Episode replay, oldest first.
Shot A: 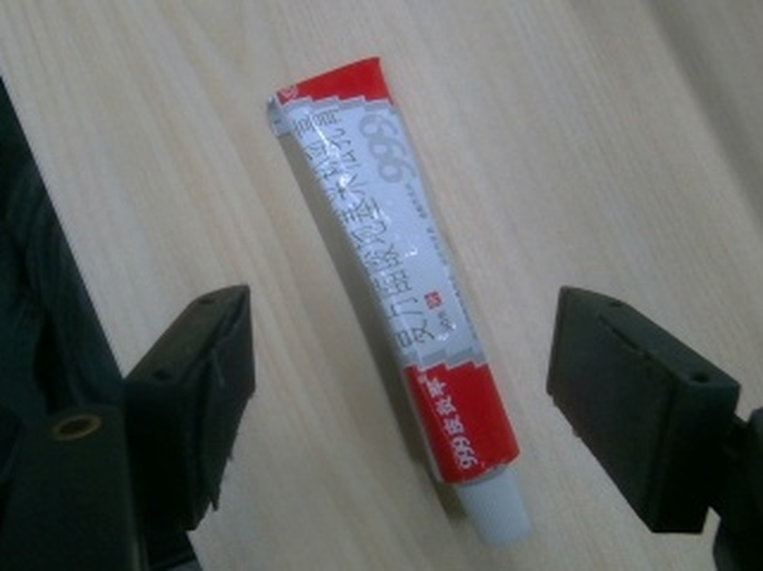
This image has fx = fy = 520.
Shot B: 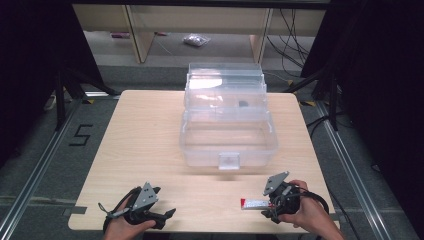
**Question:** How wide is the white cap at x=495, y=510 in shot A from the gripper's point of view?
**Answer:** ~0.013 m

